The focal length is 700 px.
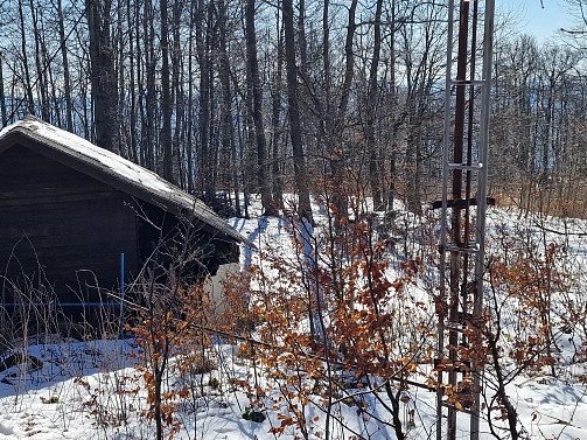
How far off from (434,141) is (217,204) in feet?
22.6

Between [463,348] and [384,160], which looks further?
[384,160]

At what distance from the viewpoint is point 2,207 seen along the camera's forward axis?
9.94 m

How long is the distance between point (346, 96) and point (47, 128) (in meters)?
5.37

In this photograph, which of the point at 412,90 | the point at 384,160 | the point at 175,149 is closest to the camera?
the point at 384,160

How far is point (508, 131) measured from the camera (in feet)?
67.6

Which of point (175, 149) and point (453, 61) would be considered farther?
point (175, 149)

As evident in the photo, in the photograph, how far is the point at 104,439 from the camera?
644cm

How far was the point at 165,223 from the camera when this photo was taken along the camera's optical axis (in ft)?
38.0

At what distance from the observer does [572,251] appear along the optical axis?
1448 centimetres

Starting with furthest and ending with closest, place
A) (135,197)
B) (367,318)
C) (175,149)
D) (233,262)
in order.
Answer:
(175,149), (233,262), (135,197), (367,318)

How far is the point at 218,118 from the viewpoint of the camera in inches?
1103

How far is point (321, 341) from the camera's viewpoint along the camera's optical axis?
4.96 meters

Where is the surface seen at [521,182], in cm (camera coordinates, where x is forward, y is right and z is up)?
(2063, 626, 107)

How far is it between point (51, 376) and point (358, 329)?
5865 millimetres

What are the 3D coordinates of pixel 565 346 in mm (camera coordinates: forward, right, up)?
(9181, 3273, -1526)

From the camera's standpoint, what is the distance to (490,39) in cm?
435

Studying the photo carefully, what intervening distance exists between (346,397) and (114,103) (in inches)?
921

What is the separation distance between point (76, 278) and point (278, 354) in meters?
7.01

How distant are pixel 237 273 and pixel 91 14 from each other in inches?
582

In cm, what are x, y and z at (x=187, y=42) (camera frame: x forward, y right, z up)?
(2687, -414, 691)

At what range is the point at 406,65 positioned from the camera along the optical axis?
24910 mm

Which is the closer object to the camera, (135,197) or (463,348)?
(463,348)
